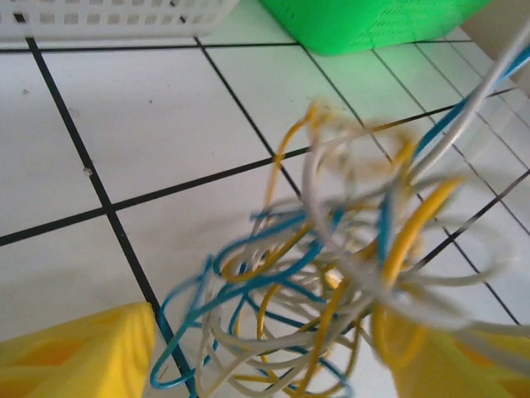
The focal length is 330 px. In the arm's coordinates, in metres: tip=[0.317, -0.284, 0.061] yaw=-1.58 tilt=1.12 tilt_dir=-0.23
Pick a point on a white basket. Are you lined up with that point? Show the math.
White basket: at (52, 20)
Spot straight below the gripper: (217, 350)
Gap right in the image ~ -0.102 m
Gap up in the image ~ 0.138 m
Image right, in the arm's axes = (cos(yaw), sin(yaw)) = (cos(-1.58), sin(-1.58)) = (-0.009, -1.000)
Image up, in the arm's axes = (-sin(yaw), cos(yaw)) = (1.000, -0.009)
Move = gap right * image right + gap up * image up = -0.102 * (-0.009, -1.000) + 0.138 * (1.000, -0.009) = (0.139, 0.101) m
New position = tip + move = (0.317, -0.284) + (0.139, 0.101) = (0.456, -0.183) m
Distance to move = sqrt(0.139**2 + 0.101**2) = 0.172 m
Lined up (within 0.02 m)? 0.172 >= 0.02, so no
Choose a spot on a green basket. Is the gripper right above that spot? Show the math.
Green basket: at (330, 26)
Spot straight below the gripper: (217, 350)
Gap right in the image ~ 0.060 m
Gap up in the image ~ 0.232 m
Image right, in the arm's axes = (cos(yaw), sin(yaw)) = (cos(-1.58), sin(-1.58)) = (-0.009, -1.000)
Image up, in the arm's axes = (-sin(yaw), cos(yaw)) = (1.000, -0.009)
Move = gap right * image right + gap up * image up = 0.060 * (-0.009, -1.000) + 0.232 * (1.000, -0.009) = (0.231, -0.062) m
New position = tip + move = (0.317, -0.284) + (0.231, -0.062) = (0.548, -0.346) m
Distance to move = sqrt(0.231**2 + (-0.062)**2) = 0.239 m
Lined up (within 0.02 m)? 0.239 >= 0.02, so no
